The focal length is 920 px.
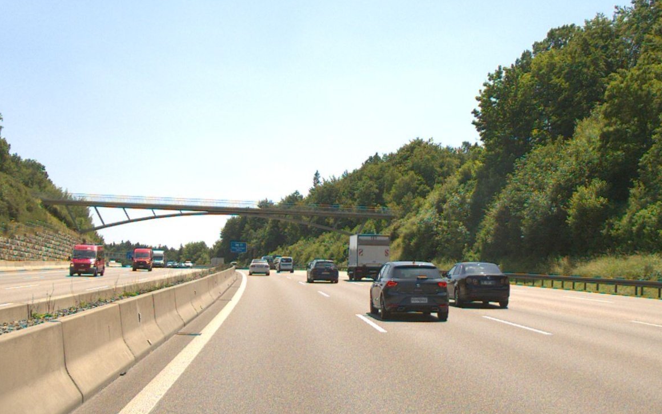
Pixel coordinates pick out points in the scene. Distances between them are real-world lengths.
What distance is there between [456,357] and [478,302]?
15.6 meters

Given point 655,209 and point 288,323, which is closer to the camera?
point 288,323

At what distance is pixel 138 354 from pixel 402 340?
599cm

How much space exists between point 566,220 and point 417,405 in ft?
203

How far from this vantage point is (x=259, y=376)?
39.2ft

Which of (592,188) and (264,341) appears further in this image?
(592,188)

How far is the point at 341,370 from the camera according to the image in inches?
489

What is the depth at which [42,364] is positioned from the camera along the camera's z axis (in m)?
8.35

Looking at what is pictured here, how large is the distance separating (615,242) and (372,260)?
16861mm

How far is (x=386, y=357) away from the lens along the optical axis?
14301 mm

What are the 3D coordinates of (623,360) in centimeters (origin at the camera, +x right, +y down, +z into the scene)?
(450, 226, 1426)

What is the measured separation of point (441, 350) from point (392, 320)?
6422 millimetres

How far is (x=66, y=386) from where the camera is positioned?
893cm

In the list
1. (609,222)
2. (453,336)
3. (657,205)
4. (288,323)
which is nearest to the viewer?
(453,336)

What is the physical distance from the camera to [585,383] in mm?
11638

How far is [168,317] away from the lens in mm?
17809

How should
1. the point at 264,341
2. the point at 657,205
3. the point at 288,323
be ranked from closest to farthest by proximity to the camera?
1. the point at 264,341
2. the point at 288,323
3. the point at 657,205

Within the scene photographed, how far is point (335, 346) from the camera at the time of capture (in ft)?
52.3

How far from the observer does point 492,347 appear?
1607 centimetres

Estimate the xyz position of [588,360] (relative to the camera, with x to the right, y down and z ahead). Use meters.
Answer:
(3.98, 2.26, 14.30)

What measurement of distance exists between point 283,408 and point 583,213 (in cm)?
6068

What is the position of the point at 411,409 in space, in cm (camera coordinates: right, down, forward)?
(82, 197, 936)

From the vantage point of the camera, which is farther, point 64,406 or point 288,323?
point 288,323
